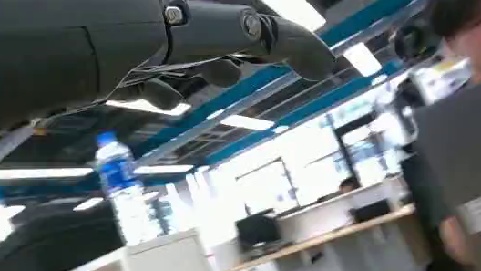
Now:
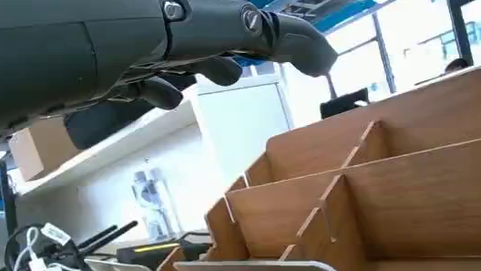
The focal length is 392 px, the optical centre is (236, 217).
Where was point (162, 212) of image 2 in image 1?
out of view
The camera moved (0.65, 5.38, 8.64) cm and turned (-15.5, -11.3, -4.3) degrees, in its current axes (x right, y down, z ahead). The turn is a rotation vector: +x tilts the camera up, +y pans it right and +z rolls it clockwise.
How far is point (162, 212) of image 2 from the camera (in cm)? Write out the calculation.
Same point in image 1: out of view, so can't triangulate
Depth by eye ≈ 99.4 cm
